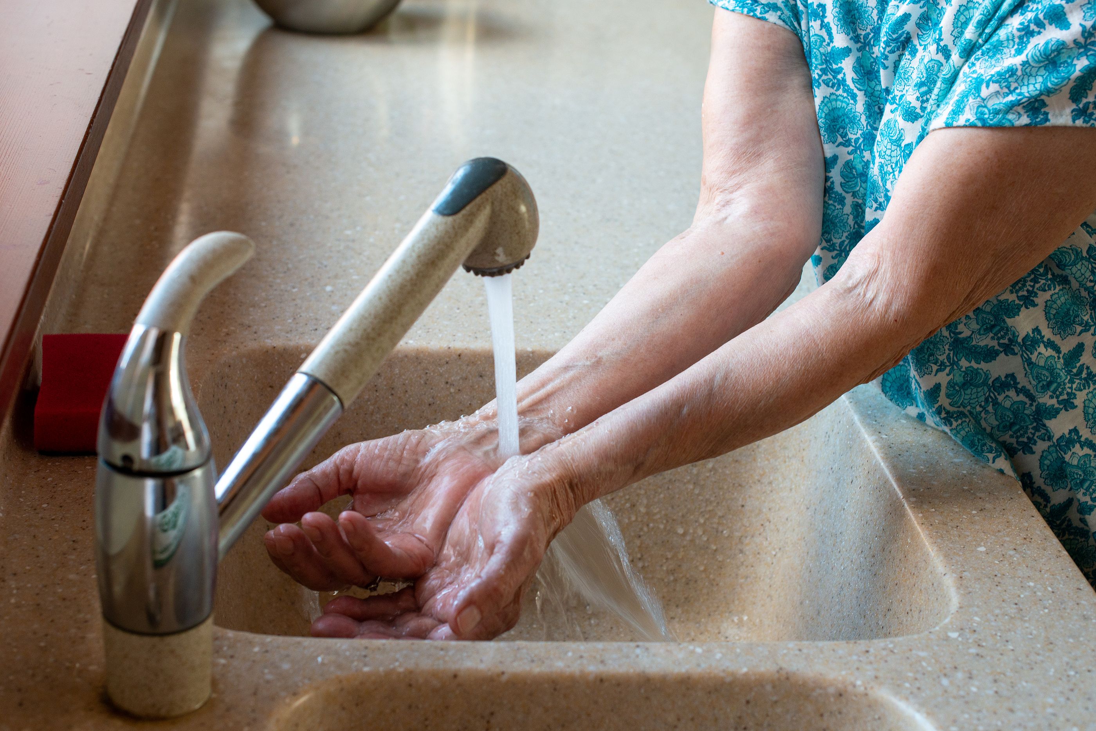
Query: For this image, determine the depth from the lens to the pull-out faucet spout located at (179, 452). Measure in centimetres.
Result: 69.7 centimetres
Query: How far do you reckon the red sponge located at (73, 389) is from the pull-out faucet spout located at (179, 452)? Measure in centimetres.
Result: 27.7 centimetres
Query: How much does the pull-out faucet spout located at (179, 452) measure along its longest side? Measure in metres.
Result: 0.306 metres
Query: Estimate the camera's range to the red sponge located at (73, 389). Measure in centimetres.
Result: 94.4 centimetres
